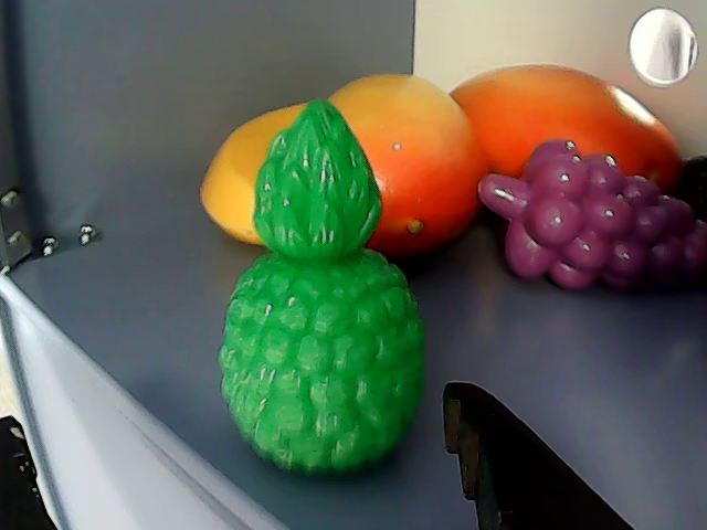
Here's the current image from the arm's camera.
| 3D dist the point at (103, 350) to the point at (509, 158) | 0.146 metres |
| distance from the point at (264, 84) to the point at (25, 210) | 0.110 metres |
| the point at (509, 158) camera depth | 0.250 metres |
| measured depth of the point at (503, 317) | 0.208 metres |
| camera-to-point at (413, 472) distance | 0.143 metres |
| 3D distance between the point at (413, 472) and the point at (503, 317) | 0.076 metres |
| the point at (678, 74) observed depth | 0.269 metres |
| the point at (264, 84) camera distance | 0.306 metres |
